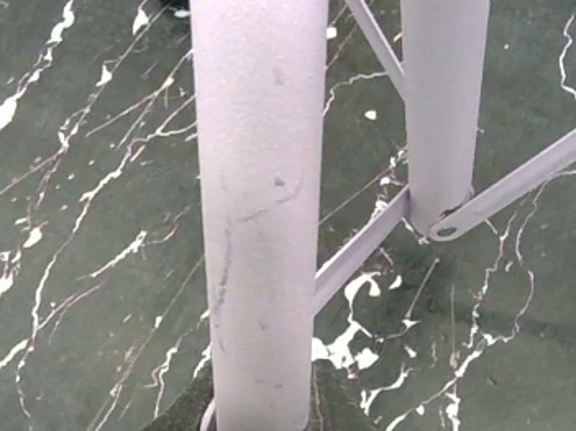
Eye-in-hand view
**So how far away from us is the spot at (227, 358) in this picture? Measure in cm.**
about 8.9 cm

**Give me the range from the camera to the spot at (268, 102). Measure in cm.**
about 7.1 cm

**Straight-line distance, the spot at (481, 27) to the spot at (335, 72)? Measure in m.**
about 0.148 m

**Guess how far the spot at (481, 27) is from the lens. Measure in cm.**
about 16.3 cm

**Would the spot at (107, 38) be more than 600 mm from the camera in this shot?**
no

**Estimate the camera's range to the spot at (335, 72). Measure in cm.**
about 30.8 cm

